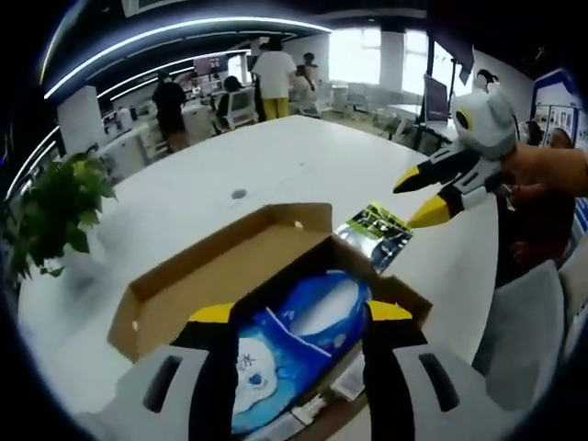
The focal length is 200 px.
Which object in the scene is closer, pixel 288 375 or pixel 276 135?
pixel 288 375

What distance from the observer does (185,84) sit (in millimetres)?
3912

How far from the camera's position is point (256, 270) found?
21.9 cm

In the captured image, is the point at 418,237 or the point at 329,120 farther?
the point at 329,120

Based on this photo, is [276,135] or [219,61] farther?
[219,61]

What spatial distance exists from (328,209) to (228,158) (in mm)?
524

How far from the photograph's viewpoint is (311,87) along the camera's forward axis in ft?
8.492

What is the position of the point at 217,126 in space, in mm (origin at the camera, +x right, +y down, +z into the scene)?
(-1199, -1321, 2361)

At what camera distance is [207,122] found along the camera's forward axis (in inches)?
95.28

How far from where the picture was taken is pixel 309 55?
98.03 inches

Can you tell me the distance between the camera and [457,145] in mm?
181

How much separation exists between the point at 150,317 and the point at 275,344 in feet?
0.570

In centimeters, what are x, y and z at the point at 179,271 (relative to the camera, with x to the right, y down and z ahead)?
(-19.7, 8.5, 26.1)

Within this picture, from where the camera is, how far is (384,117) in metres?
2.123

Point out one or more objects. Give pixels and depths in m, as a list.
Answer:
- box (184, 295): 0.214 m
- silver-black pouch (376, 230): 0.362 m
- blue soft pack (302, 335): 0.180 m

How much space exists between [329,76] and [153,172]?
214.54 inches

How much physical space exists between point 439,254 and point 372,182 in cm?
26.4

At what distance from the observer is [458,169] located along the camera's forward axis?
0.609ft
